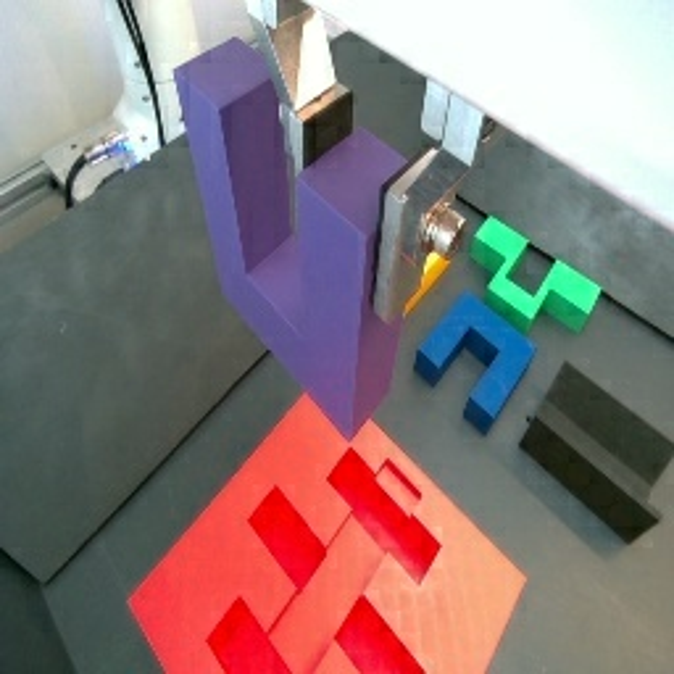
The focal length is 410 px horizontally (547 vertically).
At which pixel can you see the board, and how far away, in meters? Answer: (251,567), 0.34 metres
